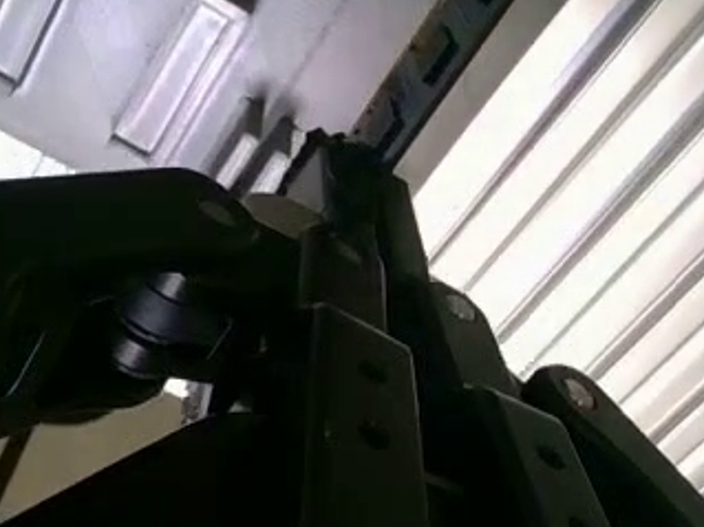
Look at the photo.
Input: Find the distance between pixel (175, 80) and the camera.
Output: about 24.4 cm
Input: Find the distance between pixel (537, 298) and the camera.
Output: about 30.4 cm
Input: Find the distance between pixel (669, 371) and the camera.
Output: about 32.1 cm
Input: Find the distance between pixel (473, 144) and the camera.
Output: about 27.3 cm
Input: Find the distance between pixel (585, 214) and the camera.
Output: about 28.8 cm
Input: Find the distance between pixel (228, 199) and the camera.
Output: about 11.1 cm
